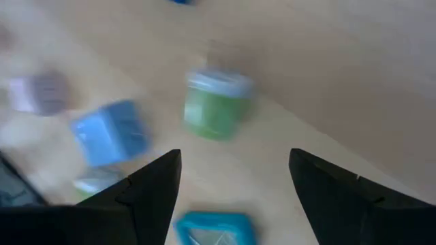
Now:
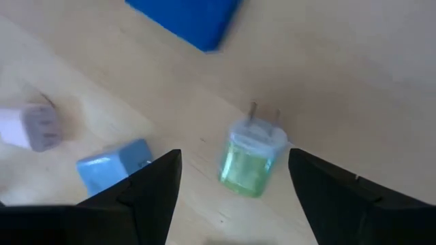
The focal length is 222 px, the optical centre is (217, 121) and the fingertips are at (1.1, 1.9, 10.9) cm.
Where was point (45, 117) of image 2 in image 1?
[49, 85]
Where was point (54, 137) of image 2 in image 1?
[57, 102]
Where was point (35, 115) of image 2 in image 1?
[40, 83]
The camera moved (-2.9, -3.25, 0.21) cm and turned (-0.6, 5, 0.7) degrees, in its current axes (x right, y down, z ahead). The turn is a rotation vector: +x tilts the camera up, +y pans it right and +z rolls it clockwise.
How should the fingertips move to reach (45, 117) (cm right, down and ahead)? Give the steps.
In image 1: (49, 85)
Lens distortion: small
Corrected for the turn = (49, 85) rotated by (0.6, -5, -0.7) degrees = (15, 82)
Shift in y = 82 − 117 = -35 px
Pixels from centre = 82 − 121 = -39 px
Depth = (focal length × move down − pixels from centre × move ahead) / shift = (222 × (-3.25) − (-39) × 0.21) / (-35) = (-721.5 − (-8.19)) / (-35) = -713.31 / (-35) = 20.4 cm
Right of the camera ≈ -16.0 cm
Down from the camera ≈ -0.3 cm
Offset = (right, down, depth) − fingertips = (-16.0, -0.3, 20.4) − (1.1, 1.9, 10.9) = (-17.1, -2.2, 9.5) cm
Between the fingers? no
